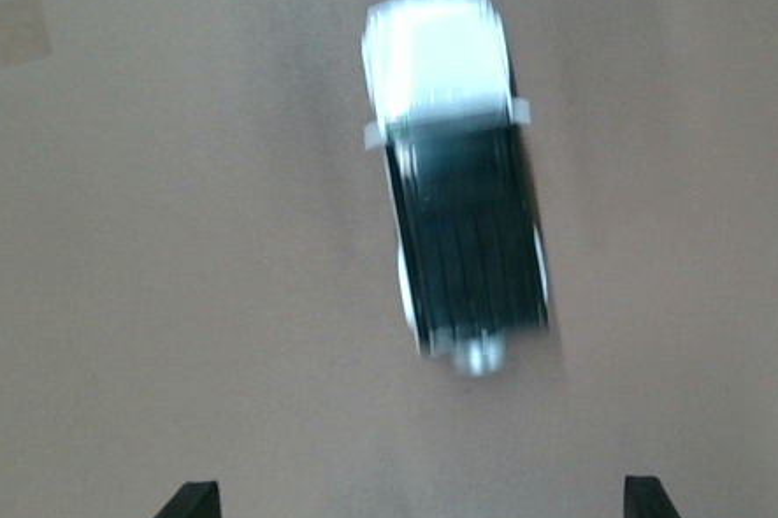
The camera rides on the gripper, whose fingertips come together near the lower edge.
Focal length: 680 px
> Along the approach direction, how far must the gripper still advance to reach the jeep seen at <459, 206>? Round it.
Around 0.07 m.
